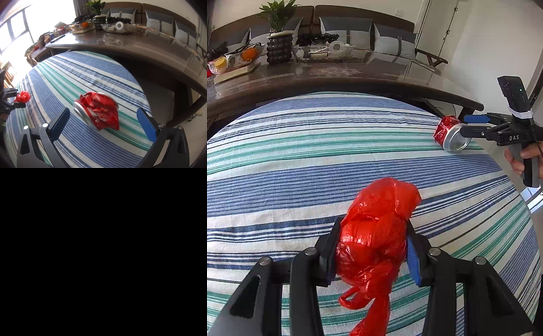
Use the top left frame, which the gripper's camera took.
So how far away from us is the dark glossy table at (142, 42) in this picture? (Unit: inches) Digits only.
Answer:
12.3
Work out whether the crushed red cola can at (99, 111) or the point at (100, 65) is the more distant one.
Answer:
point at (100, 65)
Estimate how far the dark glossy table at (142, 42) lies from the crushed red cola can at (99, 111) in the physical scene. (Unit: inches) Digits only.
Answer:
14.7
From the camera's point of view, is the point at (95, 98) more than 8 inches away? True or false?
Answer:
false
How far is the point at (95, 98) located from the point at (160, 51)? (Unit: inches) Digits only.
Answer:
13.1
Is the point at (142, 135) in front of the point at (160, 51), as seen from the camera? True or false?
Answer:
true
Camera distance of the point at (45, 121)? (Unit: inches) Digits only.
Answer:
6.0
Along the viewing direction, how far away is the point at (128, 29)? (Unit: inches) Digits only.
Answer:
14.7
